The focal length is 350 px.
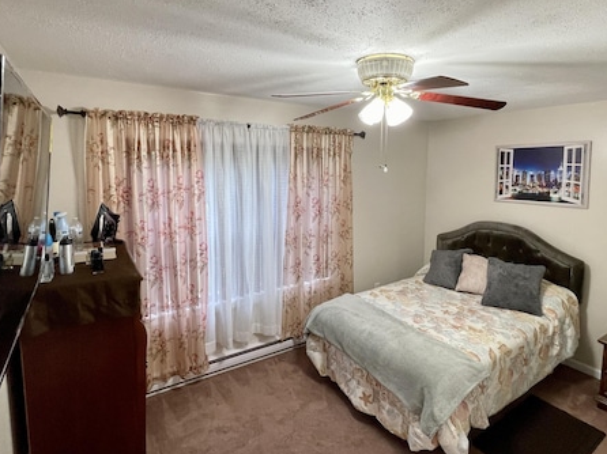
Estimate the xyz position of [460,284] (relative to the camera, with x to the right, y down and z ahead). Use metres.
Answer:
(1.52, 0.54, 3.21)

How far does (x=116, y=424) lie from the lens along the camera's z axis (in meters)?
1.84

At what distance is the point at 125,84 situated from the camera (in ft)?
8.57

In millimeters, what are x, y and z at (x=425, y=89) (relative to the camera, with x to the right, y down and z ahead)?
(596, -671, 1577)

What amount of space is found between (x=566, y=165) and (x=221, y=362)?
140 inches

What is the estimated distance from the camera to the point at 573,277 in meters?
2.80

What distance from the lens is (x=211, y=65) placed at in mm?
2054

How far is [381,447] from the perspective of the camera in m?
2.30

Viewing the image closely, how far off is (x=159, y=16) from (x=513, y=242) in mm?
3336

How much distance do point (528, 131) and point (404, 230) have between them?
171 cm

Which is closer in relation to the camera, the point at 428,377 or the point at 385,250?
the point at 428,377

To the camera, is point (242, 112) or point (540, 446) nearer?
point (540, 446)

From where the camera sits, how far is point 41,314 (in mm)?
1630

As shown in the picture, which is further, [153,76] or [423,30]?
[153,76]

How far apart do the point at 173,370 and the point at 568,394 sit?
3156mm

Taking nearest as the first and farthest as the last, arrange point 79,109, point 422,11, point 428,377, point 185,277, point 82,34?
point 422,11, point 82,34, point 428,377, point 79,109, point 185,277

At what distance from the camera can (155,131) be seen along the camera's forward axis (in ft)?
8.83

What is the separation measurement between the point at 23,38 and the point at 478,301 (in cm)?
346

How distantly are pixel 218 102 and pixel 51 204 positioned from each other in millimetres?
1355

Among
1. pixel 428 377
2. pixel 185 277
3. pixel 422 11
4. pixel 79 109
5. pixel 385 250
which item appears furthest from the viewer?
pixel 385 250

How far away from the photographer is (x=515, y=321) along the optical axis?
2529mm

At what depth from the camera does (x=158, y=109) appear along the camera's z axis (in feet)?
8.96

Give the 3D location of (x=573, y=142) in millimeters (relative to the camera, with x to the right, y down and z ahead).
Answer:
(2395, -753, 2740)
